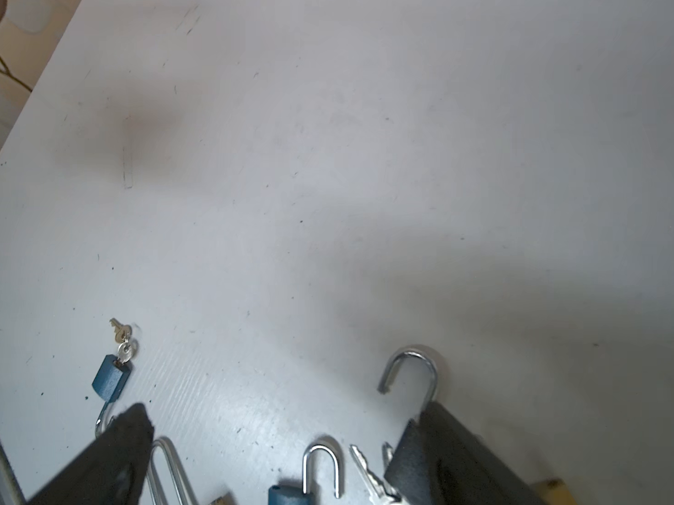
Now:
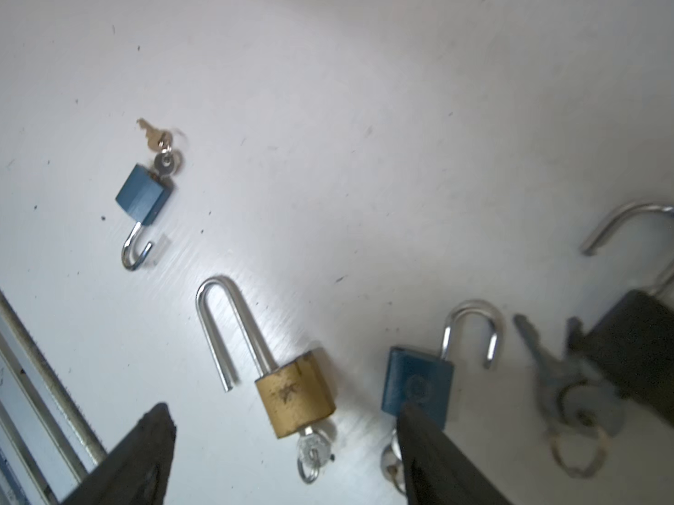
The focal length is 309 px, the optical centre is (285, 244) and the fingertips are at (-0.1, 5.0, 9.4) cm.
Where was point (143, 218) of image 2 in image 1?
[109, 397]
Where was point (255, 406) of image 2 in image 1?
out of view
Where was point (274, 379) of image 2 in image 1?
out of view
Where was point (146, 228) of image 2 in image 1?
[113, 404]
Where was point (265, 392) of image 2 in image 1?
out of view
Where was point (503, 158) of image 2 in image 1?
[325, 325]
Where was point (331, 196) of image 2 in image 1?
[229, 364]
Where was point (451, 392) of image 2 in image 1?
out of view
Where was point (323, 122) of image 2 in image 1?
[221, 310]
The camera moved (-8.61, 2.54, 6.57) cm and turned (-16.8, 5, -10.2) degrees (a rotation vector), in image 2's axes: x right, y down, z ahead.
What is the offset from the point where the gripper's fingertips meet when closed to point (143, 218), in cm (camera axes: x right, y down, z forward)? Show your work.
Match in image 1: (109, 397)
Lens distortion: small
Corrected for the turn = (109, 397) rotated by (16.8, -5, 10.2) degrees = (72, 268)
Disparity in x = 72 − 143 = -71 px
Pixels from centre = 72 − 285 = -213 px
Depth = (focal length × move right − pixels from centre × move ahead) / disparity = (309 × (-8.61) − (-213) × 6.57) / (-71) = (-2660.49 − (-1399.41)) / (-71) = -1261.08 / (-71) = 17.8 cm
Right of the camera = (x − centre x) × depth / focal length = (143 − 285) × 17.8 / 309 = -8.2 cm
Down from the camera = (y − centre y) × depth / focal length = (218 − 244) × 17.8 / 309 = -1.5 cm
From the fingertips = (right, down, depth) − fingertips = (-8.2, -1.5, 17.8) − (-0.1, 5.0, 9.4) = (-8.1, -6.5, 8.4) cm
Between the fingers? no
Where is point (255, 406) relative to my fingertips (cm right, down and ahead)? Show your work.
Match in image 1: out of view, so can't triangulate
Depth by eye ≈ 15.4 cm
Right of the camera ≈ -1.5 cm
Down from the camera ≈ 7.6 cm
From the fingertips = (right, down, depth) − fingertips = (-1.5, 7.6, 15.4) − (-0.1, 5.0, 9.4) = (-1.4, 2.6, 6.0) cm
Between the fingers? no
